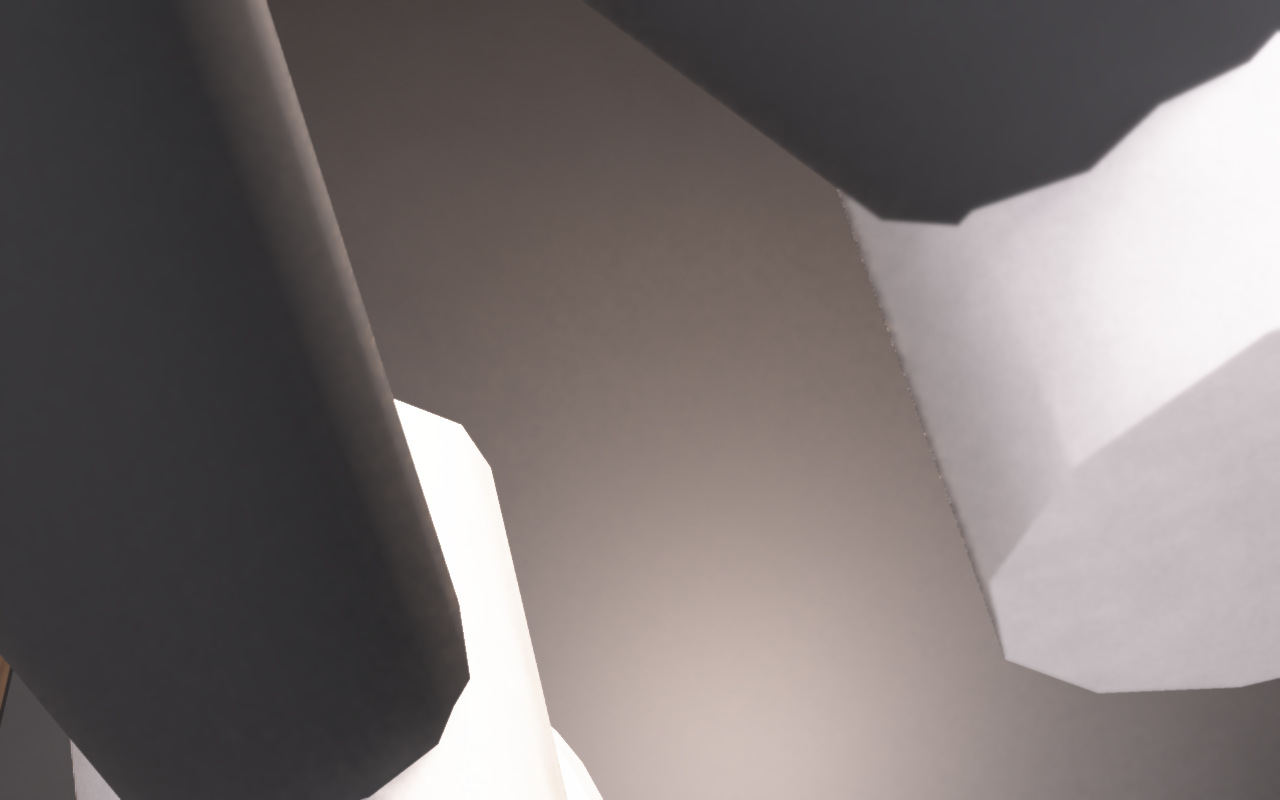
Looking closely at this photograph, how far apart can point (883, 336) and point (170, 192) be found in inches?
19.07

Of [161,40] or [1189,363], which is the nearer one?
[1189,363]

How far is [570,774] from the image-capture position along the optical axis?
1.958 ft

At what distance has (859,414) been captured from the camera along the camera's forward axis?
2.292ft

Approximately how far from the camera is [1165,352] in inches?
7.74

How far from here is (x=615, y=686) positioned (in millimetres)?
648

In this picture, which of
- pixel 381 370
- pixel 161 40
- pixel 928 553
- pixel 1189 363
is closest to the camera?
pixel 1189 363

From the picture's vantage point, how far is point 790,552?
2.205ft

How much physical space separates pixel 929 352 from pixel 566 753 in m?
0.39

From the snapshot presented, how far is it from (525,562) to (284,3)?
0.26 meters

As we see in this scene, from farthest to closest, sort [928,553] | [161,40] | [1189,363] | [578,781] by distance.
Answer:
1. [928,553]
2. [578,781]
3. [161,40]
4. [1189,363]

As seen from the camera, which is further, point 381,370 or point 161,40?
point 381,370

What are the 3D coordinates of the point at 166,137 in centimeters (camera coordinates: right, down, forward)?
(-5.6, -3.1, 24.5)

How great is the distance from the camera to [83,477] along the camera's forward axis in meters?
0.28

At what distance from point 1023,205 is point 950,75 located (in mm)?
23

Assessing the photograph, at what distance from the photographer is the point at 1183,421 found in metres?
0.20

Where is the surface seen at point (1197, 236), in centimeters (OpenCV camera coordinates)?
(5.3, -1.5, 19.6)

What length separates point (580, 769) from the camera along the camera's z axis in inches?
23.62

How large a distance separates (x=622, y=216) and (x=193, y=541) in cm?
44.5

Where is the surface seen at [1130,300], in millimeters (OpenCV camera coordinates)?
(48, -10, 201)

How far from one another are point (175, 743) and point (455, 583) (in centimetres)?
10.1

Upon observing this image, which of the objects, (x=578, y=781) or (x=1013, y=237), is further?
(x=578, y=781)

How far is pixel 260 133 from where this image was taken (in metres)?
0.27
